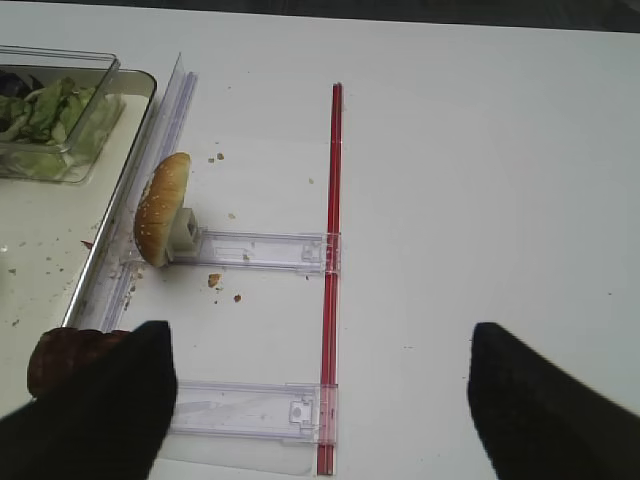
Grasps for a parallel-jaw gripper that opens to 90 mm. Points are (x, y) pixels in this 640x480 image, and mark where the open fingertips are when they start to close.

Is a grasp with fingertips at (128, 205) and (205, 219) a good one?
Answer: Yes

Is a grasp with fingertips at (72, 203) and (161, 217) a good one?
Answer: No

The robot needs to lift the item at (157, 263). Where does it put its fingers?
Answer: [[134, 203], [202, 219]]

